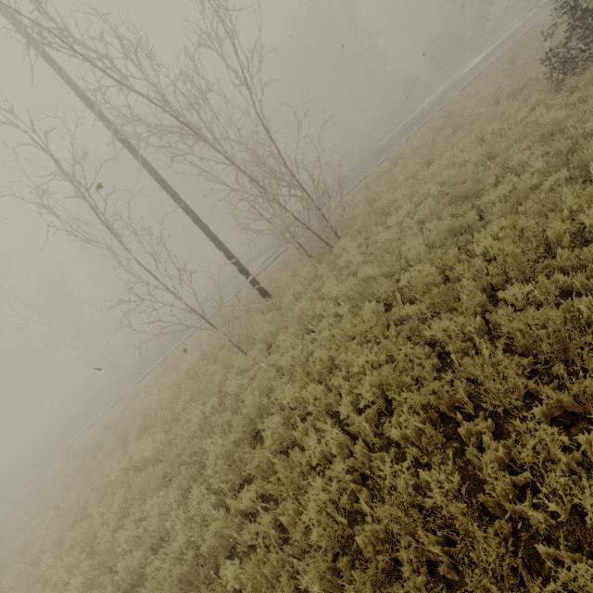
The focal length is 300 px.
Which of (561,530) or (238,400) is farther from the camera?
(238,400)

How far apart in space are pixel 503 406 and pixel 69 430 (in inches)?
873

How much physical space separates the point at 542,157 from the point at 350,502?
8.43m

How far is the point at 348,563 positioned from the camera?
3.47m

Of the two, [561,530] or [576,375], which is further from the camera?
[576,375]

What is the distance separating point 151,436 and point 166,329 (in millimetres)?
14635

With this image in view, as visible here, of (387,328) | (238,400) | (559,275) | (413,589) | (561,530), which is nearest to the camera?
(561,530)

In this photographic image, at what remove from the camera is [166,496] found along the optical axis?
19.6ft

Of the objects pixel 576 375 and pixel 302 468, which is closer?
pixel 576 375

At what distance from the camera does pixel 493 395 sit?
11.5ft

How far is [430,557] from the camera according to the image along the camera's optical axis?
305 centimetres

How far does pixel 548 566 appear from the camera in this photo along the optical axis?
2523mm

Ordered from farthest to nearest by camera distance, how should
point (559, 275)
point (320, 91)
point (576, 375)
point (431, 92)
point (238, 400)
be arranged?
point (320, 91) > point (431, 92) > point (238, 400) > point (559, 275) > point (576, 375)

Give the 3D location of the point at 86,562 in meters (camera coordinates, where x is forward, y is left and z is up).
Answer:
(6.03, 4.27, -5.42)

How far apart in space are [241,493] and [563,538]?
4.32 m

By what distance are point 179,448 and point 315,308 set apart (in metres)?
4.98

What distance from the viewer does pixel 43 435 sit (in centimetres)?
2467

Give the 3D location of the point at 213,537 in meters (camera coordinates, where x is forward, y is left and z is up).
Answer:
(4.50, 1.26, -3.67)

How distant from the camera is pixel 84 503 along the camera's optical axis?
860cm

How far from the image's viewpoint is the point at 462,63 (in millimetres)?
27312

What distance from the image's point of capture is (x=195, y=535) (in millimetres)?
4703
